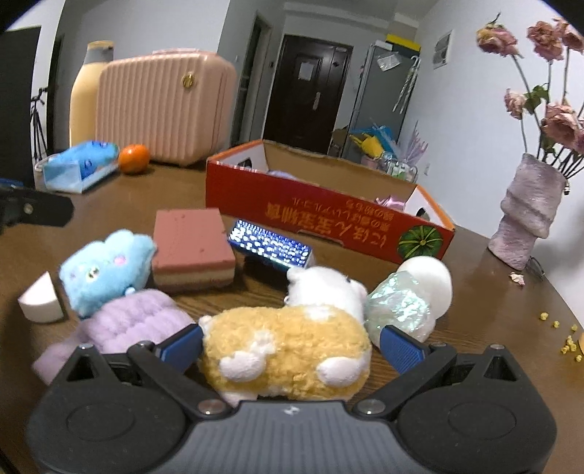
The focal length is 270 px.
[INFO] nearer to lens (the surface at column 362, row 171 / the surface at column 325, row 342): the surface at column 325, row 342
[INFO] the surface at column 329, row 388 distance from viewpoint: 130 mm
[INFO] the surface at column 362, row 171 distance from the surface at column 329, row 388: 453 mm
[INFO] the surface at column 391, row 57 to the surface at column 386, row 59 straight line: 61 mm
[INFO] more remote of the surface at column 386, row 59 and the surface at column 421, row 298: the surface at column 386, row 59
